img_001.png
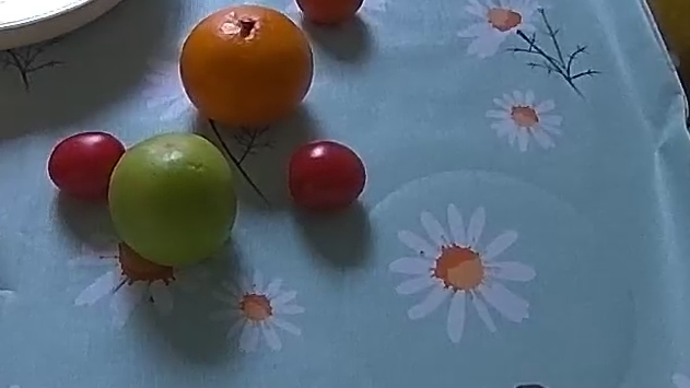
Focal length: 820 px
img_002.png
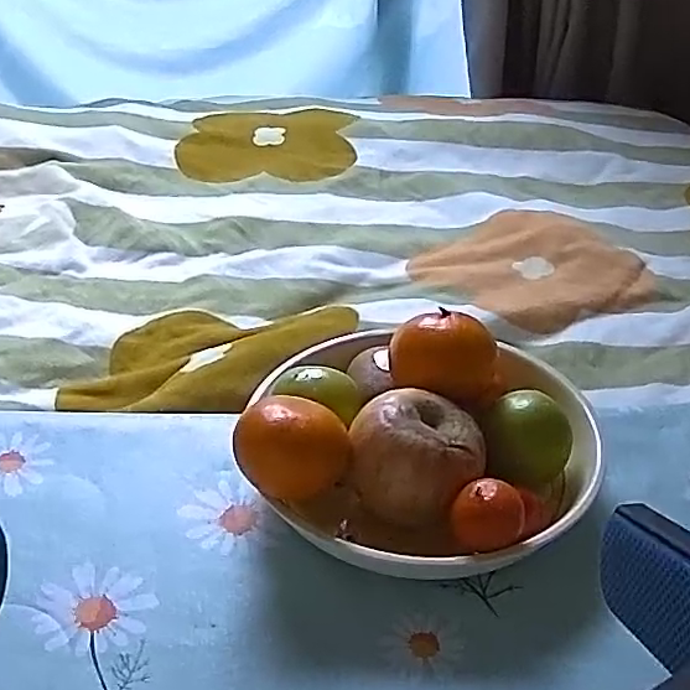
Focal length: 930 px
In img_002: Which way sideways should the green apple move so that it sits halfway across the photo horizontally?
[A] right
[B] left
B
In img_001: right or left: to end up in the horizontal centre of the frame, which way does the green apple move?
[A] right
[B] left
A
